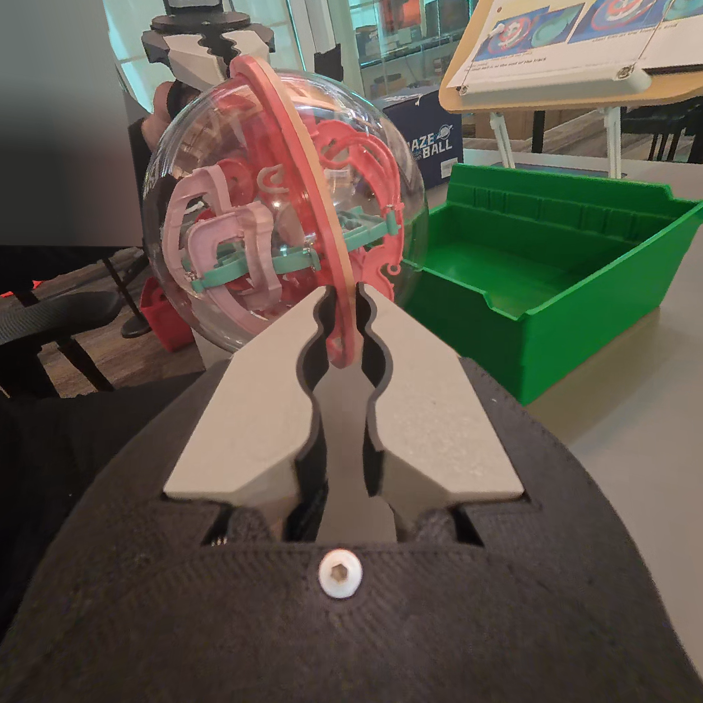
The ball @ (268, 208) and the stand @ (679, 83) are 398 mm apart.
Looking at the stand @ (679, 83) and pixel (323, 133), what sits nearer the lens is pixel (323, 133).
The ball @ (268, 208) is at a depth of 140 mm.
The depth gap between pixel (406, 486) and the farther dark blue box @ (432, 152) is 594 mm.
The photo places pixel (102, 593) at a depth of 53 mm.
The camera is separated from pixel (689, 570) by 196 mm.
